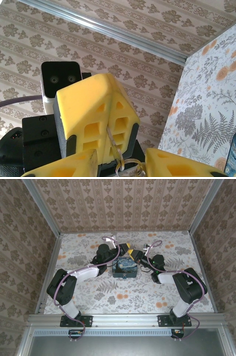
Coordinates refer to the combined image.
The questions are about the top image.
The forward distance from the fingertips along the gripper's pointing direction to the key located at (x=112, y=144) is 0.9 cm.
